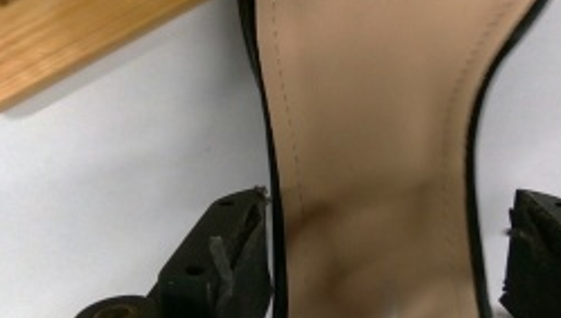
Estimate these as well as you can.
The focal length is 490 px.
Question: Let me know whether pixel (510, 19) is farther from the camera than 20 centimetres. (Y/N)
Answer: N

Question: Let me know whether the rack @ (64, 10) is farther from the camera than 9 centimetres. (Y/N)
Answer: Y

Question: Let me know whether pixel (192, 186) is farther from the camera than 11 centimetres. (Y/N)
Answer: Y

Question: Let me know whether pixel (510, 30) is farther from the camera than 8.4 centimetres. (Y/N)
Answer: Y

